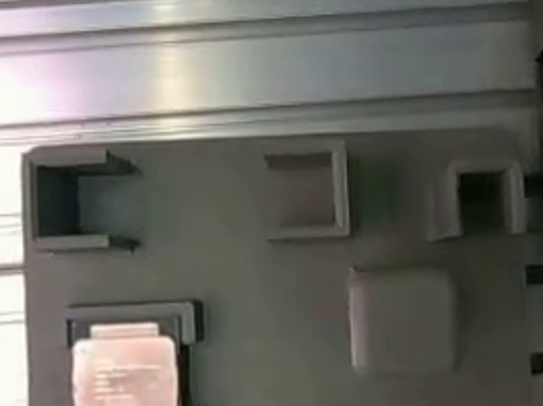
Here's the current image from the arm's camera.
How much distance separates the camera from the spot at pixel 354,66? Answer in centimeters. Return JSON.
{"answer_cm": 36.6}
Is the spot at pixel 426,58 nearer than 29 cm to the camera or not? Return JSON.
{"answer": false}
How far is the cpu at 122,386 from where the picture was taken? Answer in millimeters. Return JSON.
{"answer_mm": 341}
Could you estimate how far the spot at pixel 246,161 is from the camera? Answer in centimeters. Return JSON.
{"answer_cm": 35.9}
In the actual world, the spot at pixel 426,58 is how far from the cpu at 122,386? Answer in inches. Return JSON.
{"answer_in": 7.6}
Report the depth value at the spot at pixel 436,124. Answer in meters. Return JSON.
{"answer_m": 0.363}
